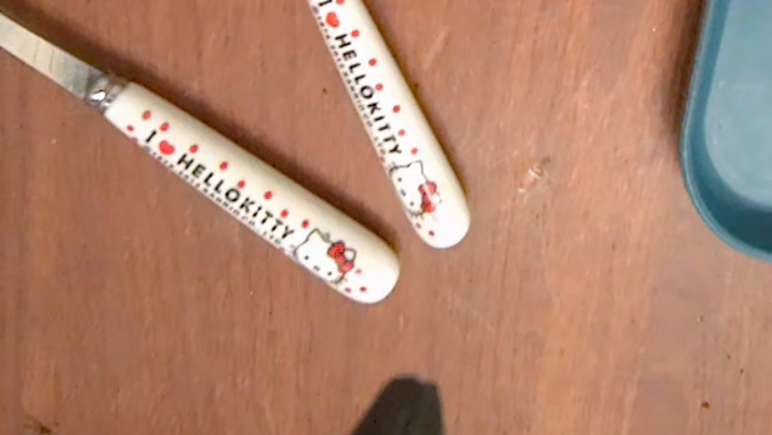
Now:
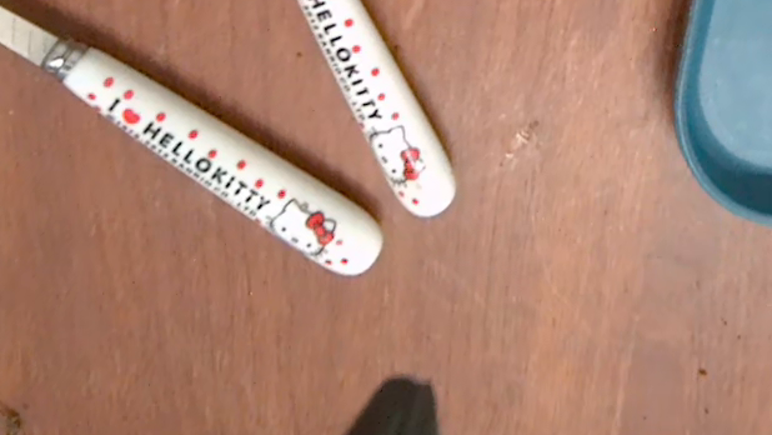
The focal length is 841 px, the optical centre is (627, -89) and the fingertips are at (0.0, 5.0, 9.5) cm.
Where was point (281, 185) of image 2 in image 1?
[305, 215]
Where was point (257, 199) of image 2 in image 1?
[282, 228]
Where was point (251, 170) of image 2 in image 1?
[277, 200]
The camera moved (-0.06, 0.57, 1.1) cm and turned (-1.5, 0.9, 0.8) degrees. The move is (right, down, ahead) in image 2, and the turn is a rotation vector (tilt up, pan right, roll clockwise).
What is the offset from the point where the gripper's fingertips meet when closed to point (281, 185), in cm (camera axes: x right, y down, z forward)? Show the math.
Same point in image 1: (305, 215)
Lens distortion: small
With the camera's turn undone = (305, 215) rotated by (1.5, -0.9, -0.8) degrees = (297, 197)
Parallax in x = 297 - 281 = 16 px
Pixels from centre = 297 - 627 = -330 px
Depth = (focal length × move right - pixels from centre × move ahead) / parallax = (841 × (-0.06) - (-330) × 1.1) / 16 = (-50.46 - (-363)) / 16 = 312.54 / 16 = 19.5 cm
Right of the camera ≈ -8.0 cm
Down from the camera ≈ 5.9 cm
Offset = (right, down, depth) - fingertips = (-8.0, 5.9, 19.5) - (0.0, 5.0, 9.5) = (-8.0, 0.9, 10.0) cm
Is that point where the fingertips would close? no
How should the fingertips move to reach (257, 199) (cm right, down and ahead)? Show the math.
Same point in image 1: (282, 228)
Lens distortion: small
With the camera's turn undone = (282, 228) rotated by (1.5, -0.9, -0.8) degrees = (274, 210)
Parallax in x = 274 - 257 = 17 px
Pixels from centre = 274 - 627 = -353 px
Depth = (focal length × move right - pixels from centre × move ahead) / parallax = (841 × (-0.06) - (-353) × 1.1) / 17 = (-50.46 - (-388.3)) / 17 = 337.84 / 17 = 19.9 cm
Right of the camera ≈ -8.8 cm
Down from the camera ≈ 6.4 cm
Offset = (right, down, depth) - fingertips = (-8.8, 6.4, 19.9) - (0.0, 5.0, 9.5) = (-8.8, 1.4, 10.4) cm
Is that point where the fingertips would close? no
